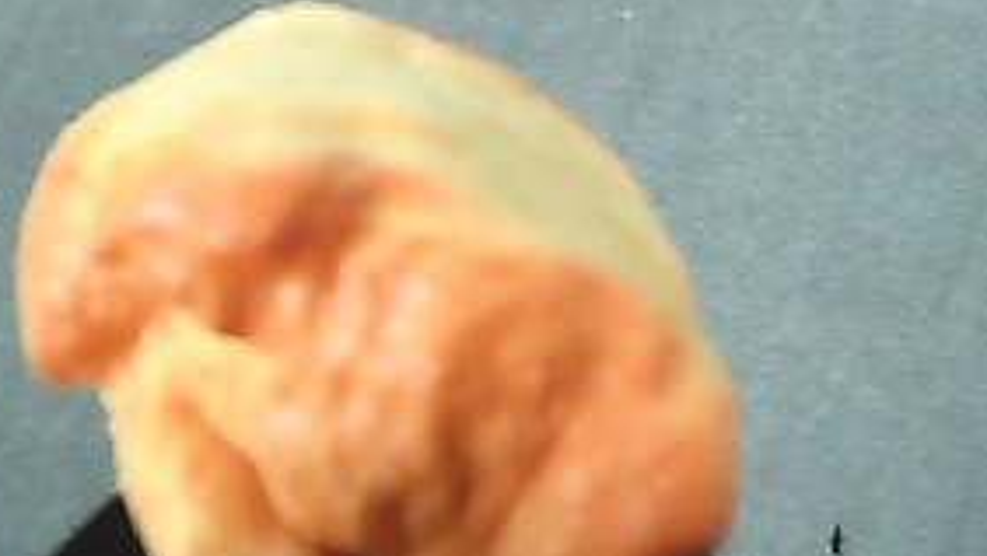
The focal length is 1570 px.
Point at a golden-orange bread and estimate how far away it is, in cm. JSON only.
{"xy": [376, 305], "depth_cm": 8.0}
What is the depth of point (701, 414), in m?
0.08
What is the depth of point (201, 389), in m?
0.08
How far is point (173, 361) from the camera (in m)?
0.08
